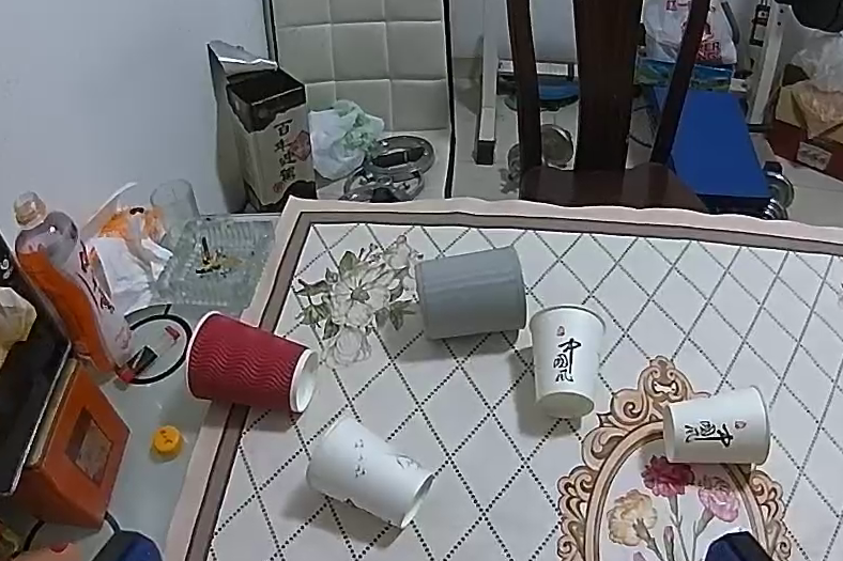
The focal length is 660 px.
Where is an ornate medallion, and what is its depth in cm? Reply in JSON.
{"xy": [640, 518], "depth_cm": 54.1}
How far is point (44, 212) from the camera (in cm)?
54.6
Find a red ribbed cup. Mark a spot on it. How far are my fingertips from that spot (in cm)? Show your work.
Where the fingertips would meet: pixel (426, 509), depth: about 13.1 cm
Red ribbed cup: pixel (242, 364), depth: about 59.2 cm
Ahead = object depth - fingertip depth = 59.2 - 13.1 = 46.1 cm
Right of the fingertips: about -17.2 cm
Down from the fingertips: about -1.1 cm
Straight-line distance = sqrt(ahead^2 + right^2 + down^2) = sqrt(46.1^2 + (-17.2)^2 + (-1.1)^2) = 49.2 cm
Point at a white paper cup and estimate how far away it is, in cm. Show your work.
Pixel: (355, 466)
Edge pixels: (317, 445), (420, 502)
Size in the image = sqrt((420 - 317)^2 + (502 - 445)^2) = 118 px
True size: about 9.7 cm
Depth = focal length * true size / size in the image = 660 * 9.7 / 118 = 54.3 cm
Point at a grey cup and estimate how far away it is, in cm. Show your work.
Pixel: (474, 292)
Edge pixels: (418, 299), (524, 287)
Size in the image = sqrt((524 - 418)^2 + (299 - 287)^2) = 107 px
True size: about 10.3 cm
Depth = focal length * true size / size in the image = 660 * 10.3 / 107 = 63.5 cm
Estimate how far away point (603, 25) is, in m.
1.192
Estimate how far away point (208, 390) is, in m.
0.601
